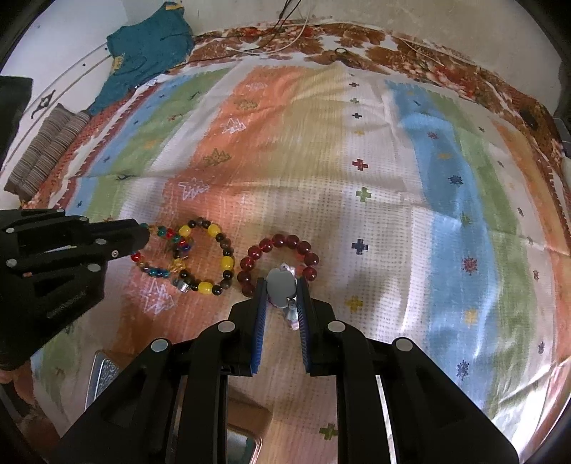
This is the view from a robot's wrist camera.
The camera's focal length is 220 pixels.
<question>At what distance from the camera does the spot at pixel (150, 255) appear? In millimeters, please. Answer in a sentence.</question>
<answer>The spot at pixel (150, 255) is at a depth of 211 mm.</answer>
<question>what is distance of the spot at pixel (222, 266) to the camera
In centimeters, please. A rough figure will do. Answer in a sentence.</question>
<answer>The distance from the camera to the spot at pixel (222, 266) is 21 cm.</answer>
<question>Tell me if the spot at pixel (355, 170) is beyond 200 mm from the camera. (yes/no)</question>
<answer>Yes.</answer>
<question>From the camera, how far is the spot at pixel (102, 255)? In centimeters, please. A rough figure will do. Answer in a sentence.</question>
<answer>In camera coordinates, the spot at pixel (102, 255) has a depth of 9 cm.</answer>
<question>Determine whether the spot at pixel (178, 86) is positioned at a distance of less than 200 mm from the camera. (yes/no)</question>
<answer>No.</answer>
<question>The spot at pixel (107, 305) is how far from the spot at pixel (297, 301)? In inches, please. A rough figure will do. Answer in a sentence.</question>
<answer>From the spot at pixel (297, 301) to the spot at pixel (107, 305) it is 9 in.</answer>
